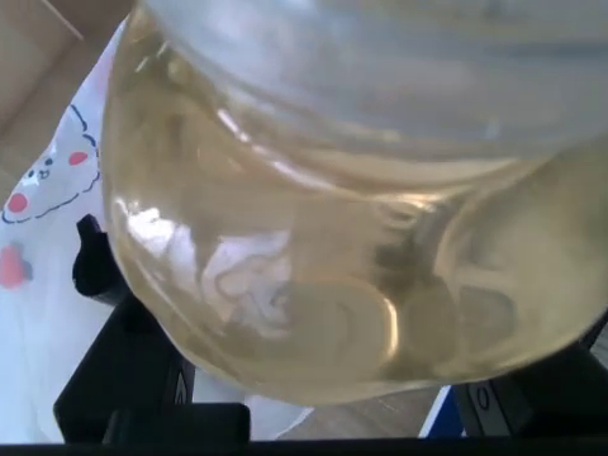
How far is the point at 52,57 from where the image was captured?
51.0 cm

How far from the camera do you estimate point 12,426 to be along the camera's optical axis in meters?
0.22

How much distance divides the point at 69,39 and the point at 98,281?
468 millimetres

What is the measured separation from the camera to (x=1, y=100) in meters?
0.49

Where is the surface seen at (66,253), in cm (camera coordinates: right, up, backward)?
(-16.4, -1.8, -27.5)

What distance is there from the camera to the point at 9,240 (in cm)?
24.3

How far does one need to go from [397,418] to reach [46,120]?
50.1 cm

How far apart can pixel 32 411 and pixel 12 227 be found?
0.11 metres

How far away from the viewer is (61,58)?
0.52 m

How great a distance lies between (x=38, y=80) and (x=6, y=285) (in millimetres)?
384

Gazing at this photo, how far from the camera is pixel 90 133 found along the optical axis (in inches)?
9.56

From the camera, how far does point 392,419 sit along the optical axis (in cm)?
24.0

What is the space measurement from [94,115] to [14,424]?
0.18 metres

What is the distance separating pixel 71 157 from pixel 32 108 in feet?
1.17

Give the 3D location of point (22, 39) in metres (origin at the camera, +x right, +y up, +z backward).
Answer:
(-0.343, 0.230, -0.477)

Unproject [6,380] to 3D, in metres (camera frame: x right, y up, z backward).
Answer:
(-0.176, -0.091, -0.231)

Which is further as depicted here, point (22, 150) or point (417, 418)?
point (22, 150)

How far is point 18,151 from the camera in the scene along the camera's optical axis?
472 millimetres

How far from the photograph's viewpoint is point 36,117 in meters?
0.49
